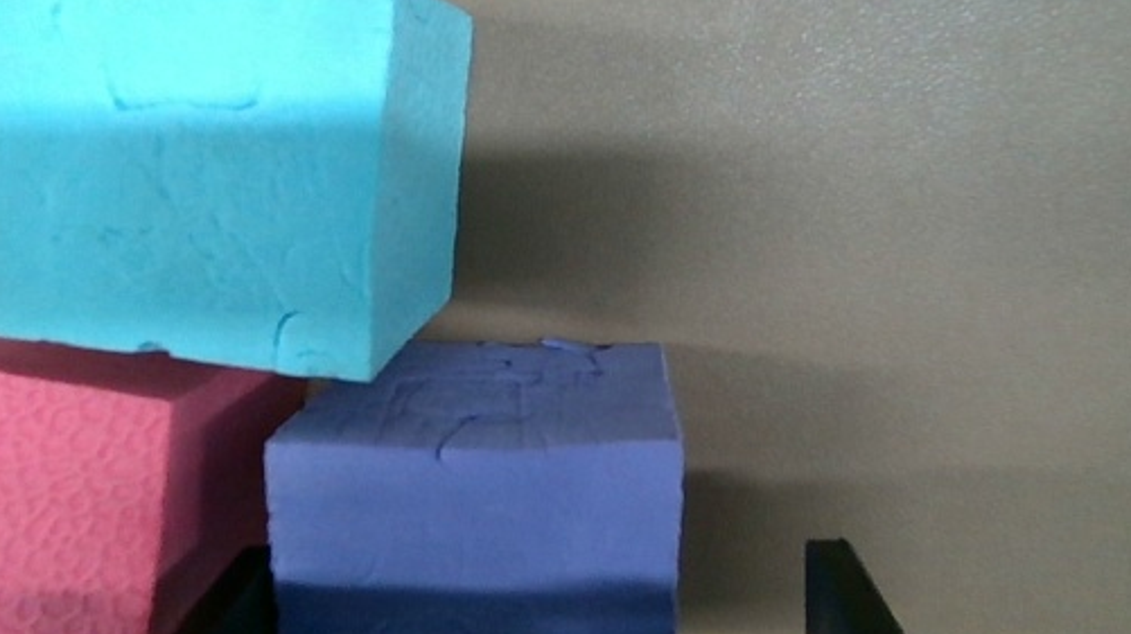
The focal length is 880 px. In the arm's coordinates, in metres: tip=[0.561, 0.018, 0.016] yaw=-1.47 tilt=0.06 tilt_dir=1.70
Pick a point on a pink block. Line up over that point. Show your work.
Pink block: at (68, 490)
Going straight down, the gripper lands at: (550, 553)
Error right in the image ≈ -0.066 m
Error up in the image ≈ 0.028 m
Image right, in the arm's axes = (cos(yaw), sin(yaw)) = (cos(-1.47), sin(-1.47)) = (0.101, -0.995)
Image up, in the arm's axes = (-sin(yaw), cos(yaw)) = (0.995, 0.101)
Move = error right * image right + error up * image up = -0.066 * (0.101, -0.995) + 0.028 * (0.995, 0.101) = (0.021, 0.068) m
Goal = tip + move = (0.561, 0.018) + (0.021, 0.068) = (0.582, 0.086) m
Distance to move = sqrt(0.021^2 + 0.068^2) = 0.071 m
Lined up before moving (within 0.02 m)? 0.071 >= 0.02, so no
